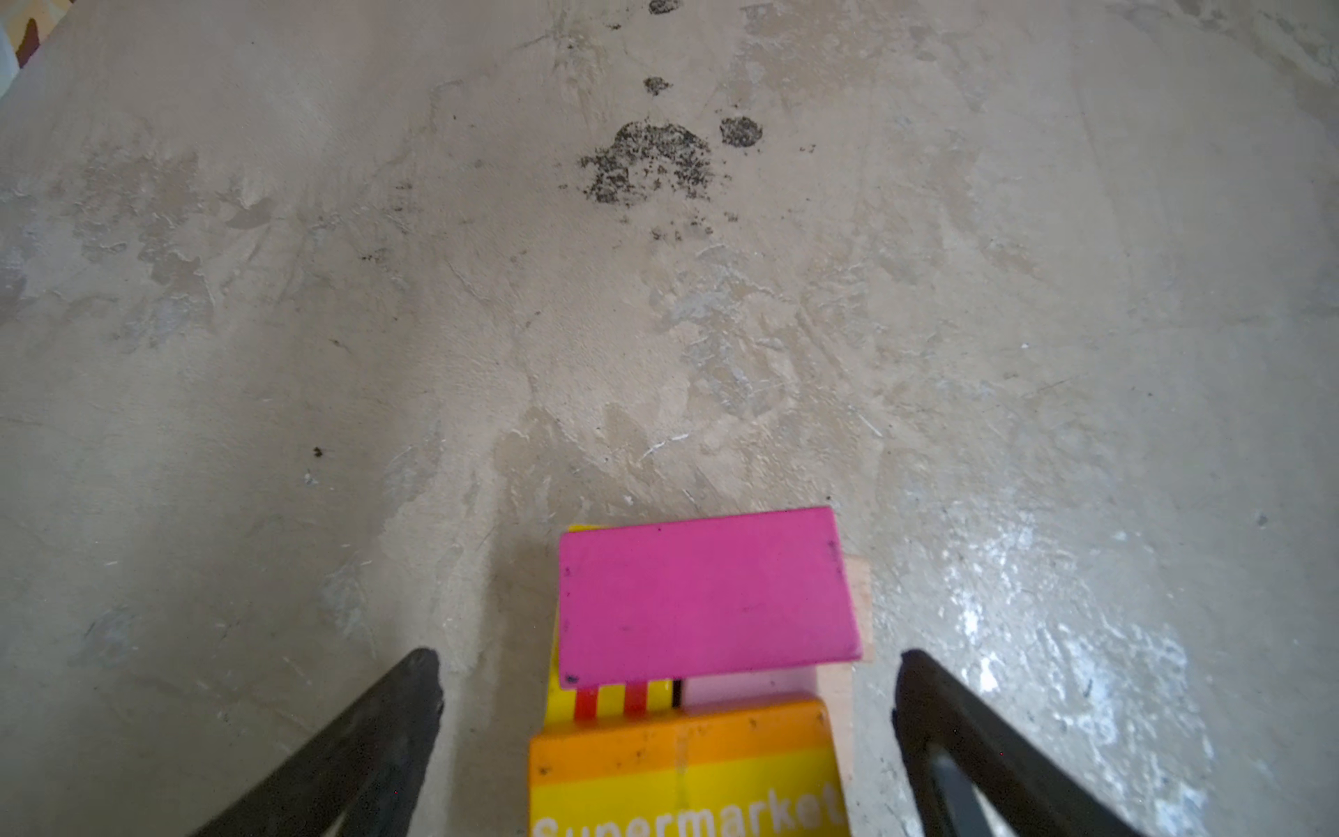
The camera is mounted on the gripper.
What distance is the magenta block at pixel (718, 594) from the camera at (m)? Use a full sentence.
Seen from the camera, the magenta block at pixel (718, 594) lies at a depth of 0.098 meters.
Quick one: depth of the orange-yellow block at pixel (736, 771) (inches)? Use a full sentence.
From the viewpoint of this photo, the orange-yellow block at pixel (736, 771) is 3.5 inches away.
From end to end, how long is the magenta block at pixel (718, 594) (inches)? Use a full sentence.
Physically, the magenta block at pixel (718, 594) is about 2.4 inches in length.
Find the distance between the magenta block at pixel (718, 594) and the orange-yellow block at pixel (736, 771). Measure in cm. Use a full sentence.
In the real scene, the magenta block at pixel (718, 594) and the orange-yellow block at pixel (736, 771) are separated by 3.0 centimeters, point to point.
